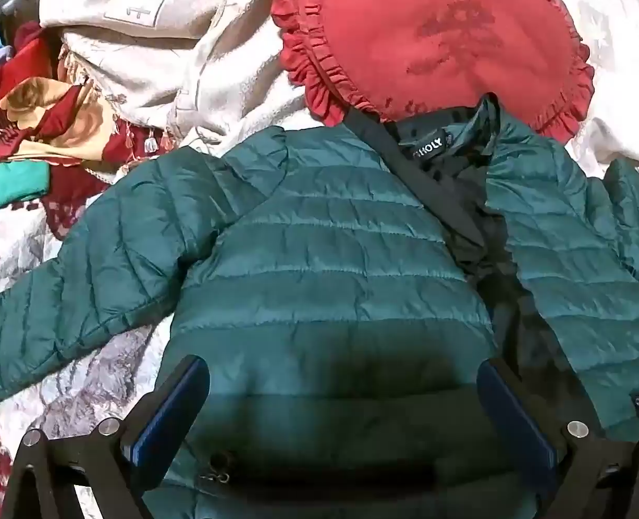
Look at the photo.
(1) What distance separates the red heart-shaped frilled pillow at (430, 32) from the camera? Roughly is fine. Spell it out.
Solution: twenty-seven centimetres
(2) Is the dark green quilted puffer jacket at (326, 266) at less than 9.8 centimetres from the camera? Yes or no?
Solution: no
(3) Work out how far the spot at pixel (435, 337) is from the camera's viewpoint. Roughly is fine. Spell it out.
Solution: eighteen centimetres
